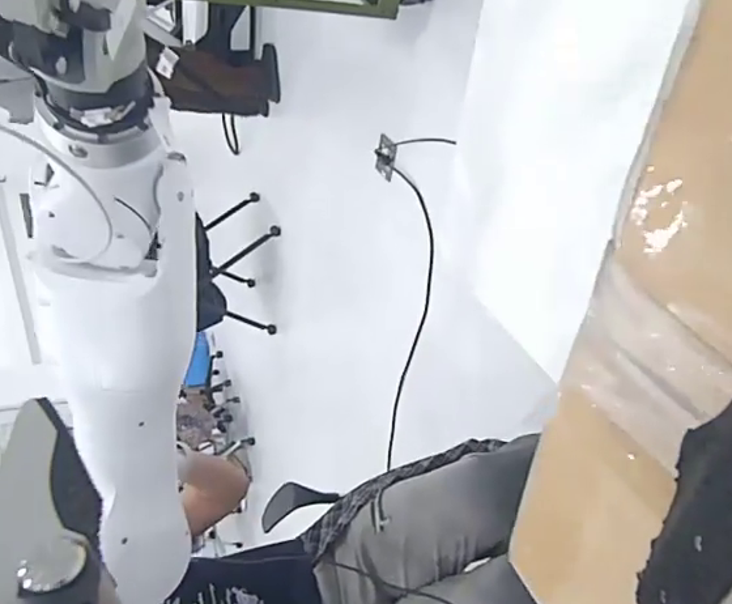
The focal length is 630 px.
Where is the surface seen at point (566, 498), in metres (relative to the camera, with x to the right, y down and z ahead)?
(0.063, 0.064, 0.193)

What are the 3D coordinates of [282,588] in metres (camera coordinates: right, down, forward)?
(-0.140, 0.460, 0.957)

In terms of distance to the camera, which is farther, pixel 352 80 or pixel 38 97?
pixel 352 80

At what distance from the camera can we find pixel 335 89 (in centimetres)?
239.6

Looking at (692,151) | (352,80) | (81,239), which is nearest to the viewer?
(692,151)

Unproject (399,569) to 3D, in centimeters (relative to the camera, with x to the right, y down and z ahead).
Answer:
(4.4, 41.3, 92.2)

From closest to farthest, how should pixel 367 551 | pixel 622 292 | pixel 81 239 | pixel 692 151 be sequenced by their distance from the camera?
pixel 692 151 → pixel 622 292 → pixel 81 239 → pixel 367 551

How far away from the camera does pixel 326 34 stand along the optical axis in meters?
2.407

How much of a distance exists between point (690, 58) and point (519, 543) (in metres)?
0.171

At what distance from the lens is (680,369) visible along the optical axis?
0.141 m

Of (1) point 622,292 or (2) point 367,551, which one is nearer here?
(1) point 622,292

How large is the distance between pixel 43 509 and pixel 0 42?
0.307 m

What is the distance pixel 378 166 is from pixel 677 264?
2.044 metres

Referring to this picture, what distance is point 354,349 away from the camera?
2.432 m

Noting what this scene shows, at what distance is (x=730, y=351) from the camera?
12.9 centimetres

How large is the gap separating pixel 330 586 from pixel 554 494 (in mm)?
876

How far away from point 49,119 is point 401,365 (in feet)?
5.897

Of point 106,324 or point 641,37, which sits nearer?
point 641,37

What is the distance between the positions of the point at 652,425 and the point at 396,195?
1.930 metres

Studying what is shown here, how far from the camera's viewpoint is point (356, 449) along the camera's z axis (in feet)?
8.174

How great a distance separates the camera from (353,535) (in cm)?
97.6

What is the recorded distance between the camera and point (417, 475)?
0.981 meters

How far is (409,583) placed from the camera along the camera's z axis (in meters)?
0.917
